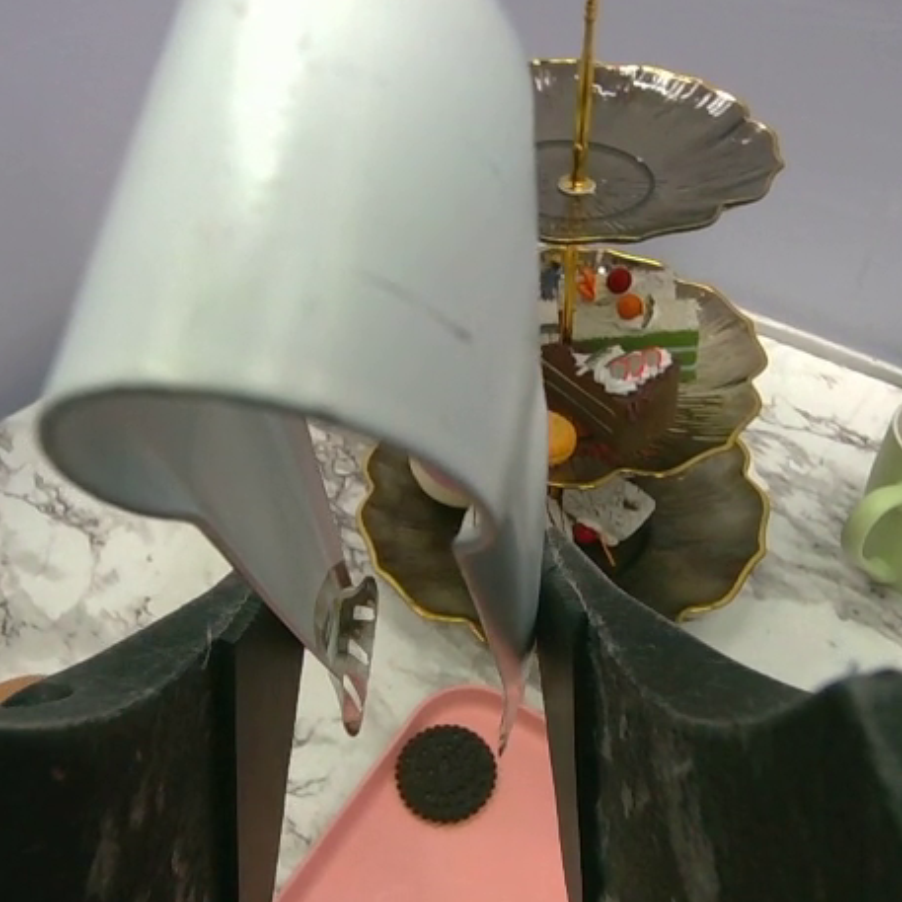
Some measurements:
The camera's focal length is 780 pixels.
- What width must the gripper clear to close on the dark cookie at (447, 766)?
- Approximately 0.047 m
